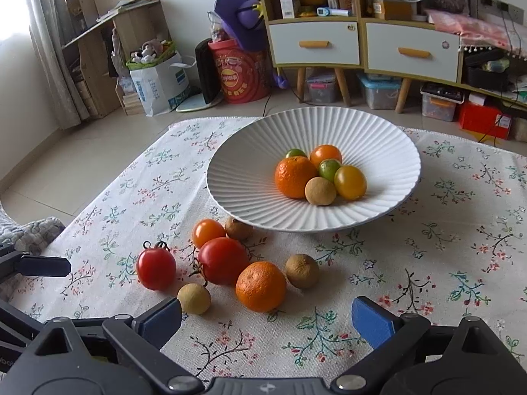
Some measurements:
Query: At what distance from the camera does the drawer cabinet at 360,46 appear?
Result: About 85.5 cm from the camera.
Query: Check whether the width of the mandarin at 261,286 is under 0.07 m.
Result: Yes.
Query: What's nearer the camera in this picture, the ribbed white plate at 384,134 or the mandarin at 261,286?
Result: That would be the mandarin.
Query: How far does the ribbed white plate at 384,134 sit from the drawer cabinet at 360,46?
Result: approx 85.9 cm
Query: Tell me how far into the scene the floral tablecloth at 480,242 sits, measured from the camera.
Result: About 20.6 cm from the camera.
